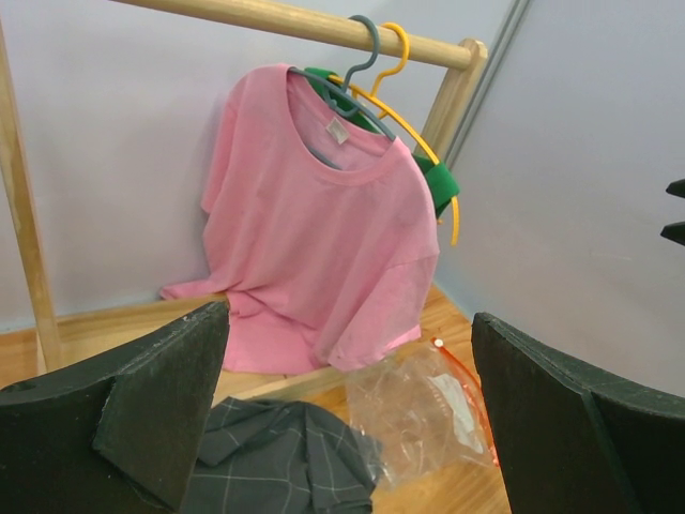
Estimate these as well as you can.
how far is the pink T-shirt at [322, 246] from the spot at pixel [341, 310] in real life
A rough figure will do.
0.10 m
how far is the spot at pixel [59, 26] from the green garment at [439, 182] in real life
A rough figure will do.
0.48 m
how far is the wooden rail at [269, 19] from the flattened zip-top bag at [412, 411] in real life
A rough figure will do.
0.57 m
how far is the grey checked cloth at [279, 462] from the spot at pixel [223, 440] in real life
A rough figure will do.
0.09 m
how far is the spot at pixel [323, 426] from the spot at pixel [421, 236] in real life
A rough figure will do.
0.38 m
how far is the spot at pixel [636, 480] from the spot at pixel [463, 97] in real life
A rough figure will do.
0.59 m
